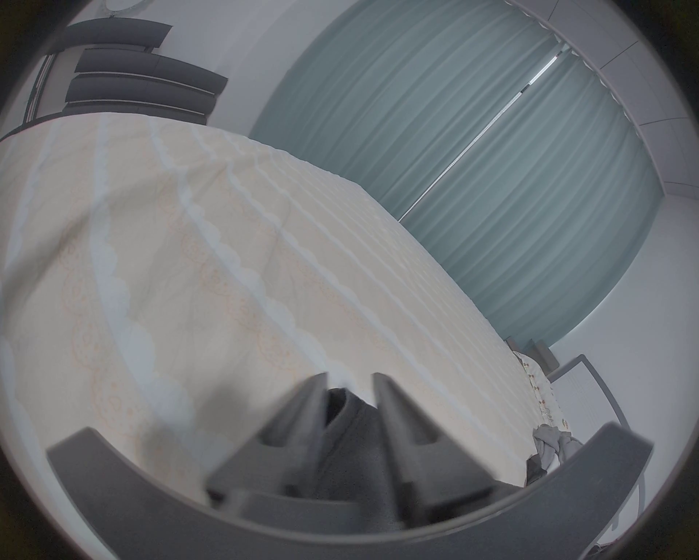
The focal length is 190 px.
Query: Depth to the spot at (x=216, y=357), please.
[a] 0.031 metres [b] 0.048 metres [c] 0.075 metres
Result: c
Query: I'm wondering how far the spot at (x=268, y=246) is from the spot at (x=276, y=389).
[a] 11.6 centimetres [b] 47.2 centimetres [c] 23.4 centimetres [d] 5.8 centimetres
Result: a
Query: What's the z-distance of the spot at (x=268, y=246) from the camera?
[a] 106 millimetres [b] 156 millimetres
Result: b
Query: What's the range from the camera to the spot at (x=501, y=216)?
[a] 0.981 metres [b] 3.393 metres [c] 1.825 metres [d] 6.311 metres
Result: a
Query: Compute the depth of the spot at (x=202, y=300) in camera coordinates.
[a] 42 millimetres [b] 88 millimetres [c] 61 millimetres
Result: b
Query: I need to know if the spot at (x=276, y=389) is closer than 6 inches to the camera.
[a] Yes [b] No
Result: a
